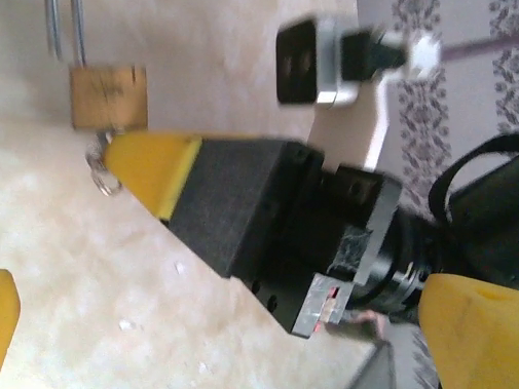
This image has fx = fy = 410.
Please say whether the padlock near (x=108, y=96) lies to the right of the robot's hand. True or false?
false
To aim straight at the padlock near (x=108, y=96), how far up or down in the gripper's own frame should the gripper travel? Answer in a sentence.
Relative to where the jaws point in the wrist view, the padlock near (x=108, y=96) is 2.1 cm up.
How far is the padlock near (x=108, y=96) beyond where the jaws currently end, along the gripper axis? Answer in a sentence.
Moving straight along its axis, the tool tip reaches the level of the padlock near (x=108, y=96) after 7.7 cm.
